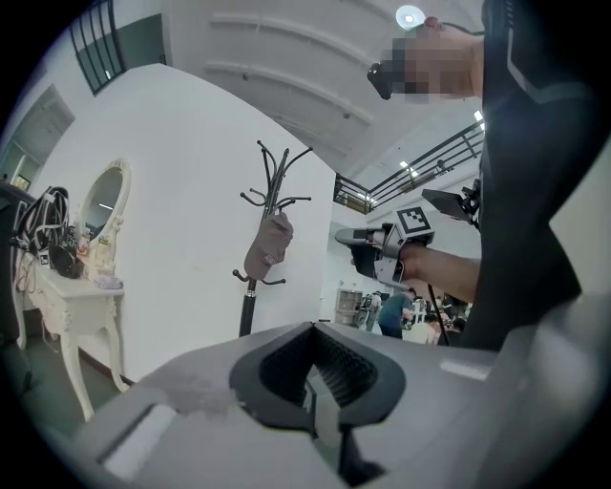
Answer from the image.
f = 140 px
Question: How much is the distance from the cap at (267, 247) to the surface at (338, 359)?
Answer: The vector from the cap at (267, 247) to the surface at (338, 359) has a length of 0.466 m.

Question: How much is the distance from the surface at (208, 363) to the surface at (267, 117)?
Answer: The vector from the surface at (208, 363) to the surface at (267, 117) has a length of 1.694 m.

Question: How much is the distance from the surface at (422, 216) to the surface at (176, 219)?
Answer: The vector from the surface at (422, 216) to the surface at (176, 219) has a length of 1.105 m.

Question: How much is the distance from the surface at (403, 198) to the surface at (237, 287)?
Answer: The vector from the surface at (403, 198) to the surface at (237, 287) has a length of 3.026 m.

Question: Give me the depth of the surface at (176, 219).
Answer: The surface at (176, 219) is at a depth of 0.678 m.

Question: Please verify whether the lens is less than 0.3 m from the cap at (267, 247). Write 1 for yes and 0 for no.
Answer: 0

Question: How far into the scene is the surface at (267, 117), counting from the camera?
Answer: Relative to the camera, the surface at (267, 117) sits at a depth of 1.079 m.

